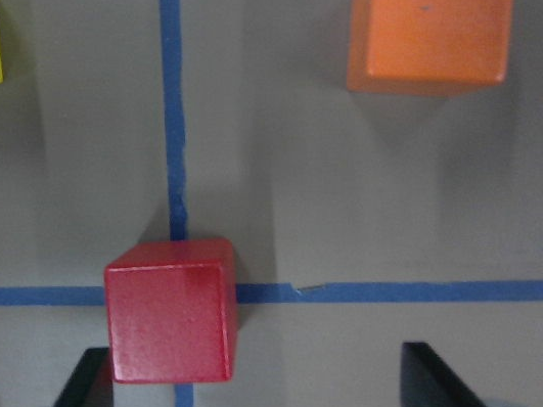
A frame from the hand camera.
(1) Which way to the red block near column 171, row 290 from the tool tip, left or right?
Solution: left
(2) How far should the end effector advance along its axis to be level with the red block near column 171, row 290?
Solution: 3.0cm
